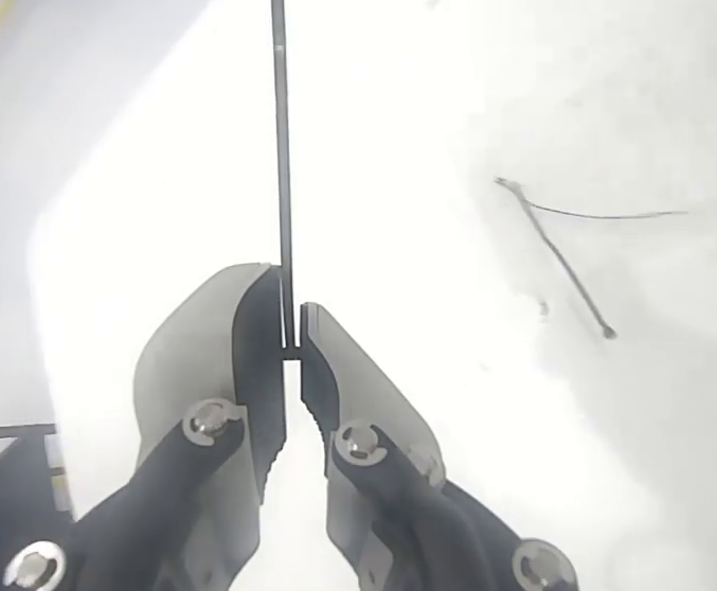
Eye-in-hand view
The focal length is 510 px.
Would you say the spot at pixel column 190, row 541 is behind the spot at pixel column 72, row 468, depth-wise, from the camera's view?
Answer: No
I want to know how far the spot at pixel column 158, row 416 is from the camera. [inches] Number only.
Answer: 3.6
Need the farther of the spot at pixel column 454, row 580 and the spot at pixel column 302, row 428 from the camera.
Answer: spot at pixel column 302, row 428
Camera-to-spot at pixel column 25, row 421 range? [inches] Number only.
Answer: 77.7
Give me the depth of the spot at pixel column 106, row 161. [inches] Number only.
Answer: 20.6
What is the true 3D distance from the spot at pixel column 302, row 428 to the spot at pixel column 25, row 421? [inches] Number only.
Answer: 85.8
